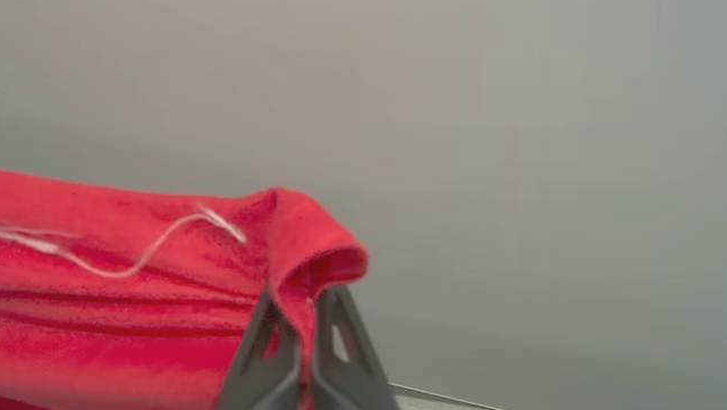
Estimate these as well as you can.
camera depth of the surface at 586,63: 28.5 cm
the surface at 546,25 depth (from camera): 27.4 cm
the surface at 665,18 / the surface at 696,33 distance: 1.7 cm
the surface at 379,152 or the surface at 665,18 in front: The surface at 665,18
the surface at 417,228 z distance from camera: 37.2 cm
